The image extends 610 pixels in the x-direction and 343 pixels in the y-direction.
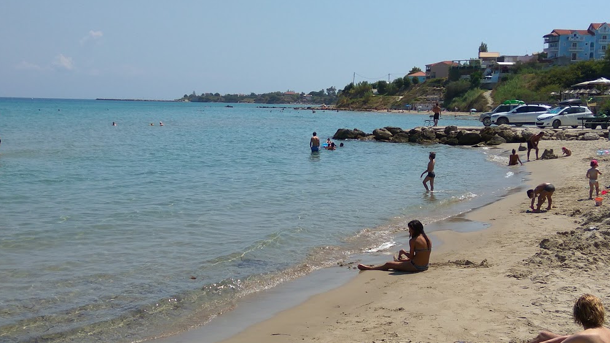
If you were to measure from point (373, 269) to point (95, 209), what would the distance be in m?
8.01

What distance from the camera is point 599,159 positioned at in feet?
75.6

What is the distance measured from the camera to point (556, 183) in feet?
61.5

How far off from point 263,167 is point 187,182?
5909mm

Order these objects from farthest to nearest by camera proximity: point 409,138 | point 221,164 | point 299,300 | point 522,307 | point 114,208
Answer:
point 409,138 > point 221,164 > point 114,208 > point 299,300 > point 522,307

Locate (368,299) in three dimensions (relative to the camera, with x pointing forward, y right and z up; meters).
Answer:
(8.15, 0.86, -1.74)

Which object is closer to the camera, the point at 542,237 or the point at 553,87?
the point at 542,237

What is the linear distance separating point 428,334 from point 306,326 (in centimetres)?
154

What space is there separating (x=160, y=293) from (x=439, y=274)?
4111 mm

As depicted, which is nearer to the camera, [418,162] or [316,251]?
[316,251]

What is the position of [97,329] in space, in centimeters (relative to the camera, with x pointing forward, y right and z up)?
(713, -246, -189)

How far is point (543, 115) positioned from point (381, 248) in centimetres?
3157

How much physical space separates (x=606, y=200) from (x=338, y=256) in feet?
23.5

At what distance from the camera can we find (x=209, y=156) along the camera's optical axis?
3084 centimetres

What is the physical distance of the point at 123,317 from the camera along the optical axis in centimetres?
753

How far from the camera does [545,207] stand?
14658mm

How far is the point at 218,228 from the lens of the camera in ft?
41.7

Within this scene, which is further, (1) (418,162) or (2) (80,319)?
(1) (418,162)

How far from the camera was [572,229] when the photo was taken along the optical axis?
1135 cm

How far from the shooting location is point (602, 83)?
55.4 m

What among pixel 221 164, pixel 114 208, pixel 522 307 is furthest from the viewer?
pixel 221 164

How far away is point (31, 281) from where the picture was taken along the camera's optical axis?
8.87m

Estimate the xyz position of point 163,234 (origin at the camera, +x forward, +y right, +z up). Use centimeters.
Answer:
(1204, -284, -127)
